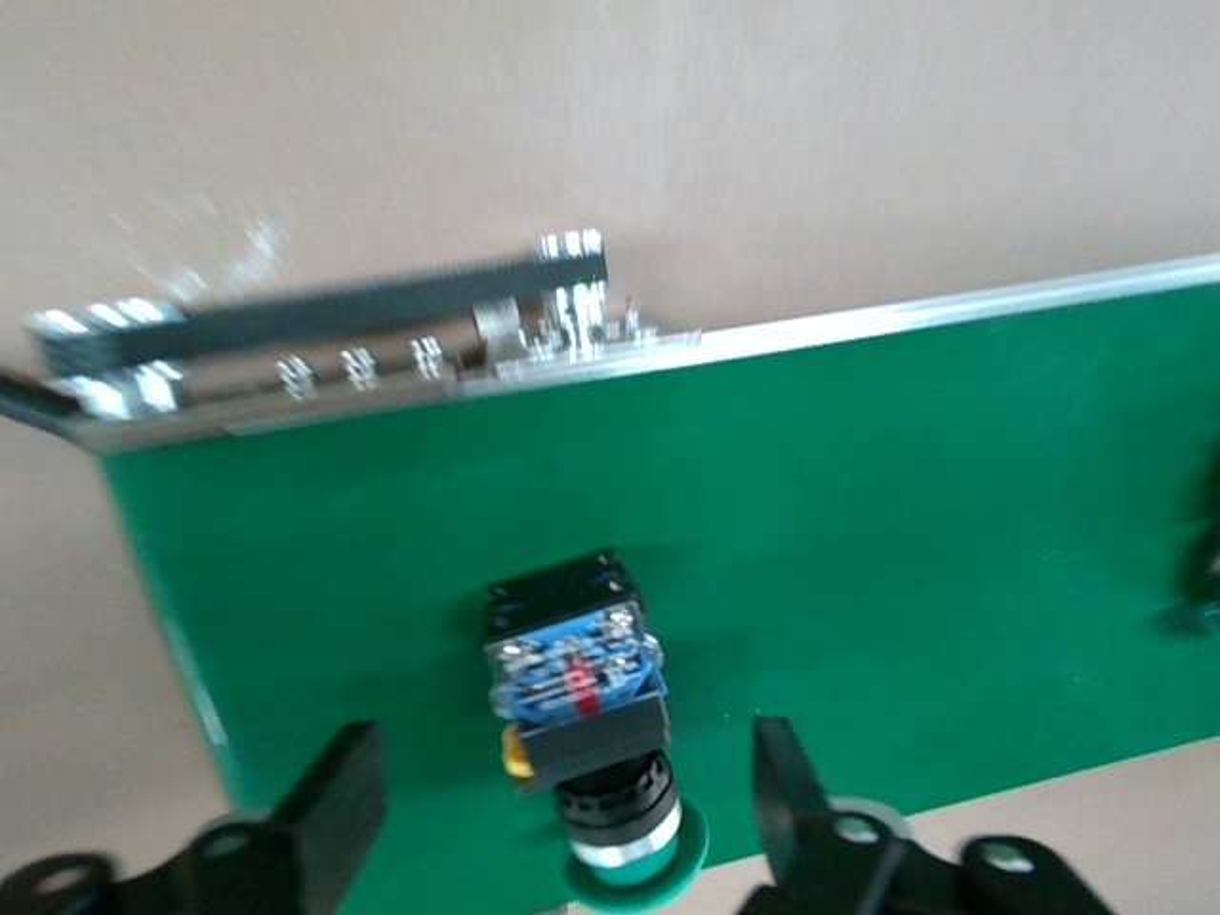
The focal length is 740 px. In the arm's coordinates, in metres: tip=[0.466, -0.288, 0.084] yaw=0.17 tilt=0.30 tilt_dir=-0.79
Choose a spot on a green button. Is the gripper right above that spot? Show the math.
Green button: pixel (582, 698)
Going straight down, the gripper lands at: (568, 739)
Gap right in the image ~ 0.003 m
Gap up in the image ~ 0.009 m
Image right, in the arm's axes = (cos(yaw), sin(yaw)) = (cos(0.17), sin(0.17)) = (0.986, 0.169)
Image up, in the arm's axes = (-sin(yaw), cos(yaw)) = (-0.169, 0.986)
Move = gap right * image right + gap up * image up = 0.003 * (0.986, 0.169) + 0.009 * (-0.169, 0.986) = (0.001, 0.009) m
New position = tip + move = (0.466, -0.288) + (0.001, 0.009) = (0.467, -0.279) m
Distance to move = sqrt(0.001**2 + 0.009**2) = 0.009 m
Lined up (within 0.02 m)? 0.009 < 0.02, so yes
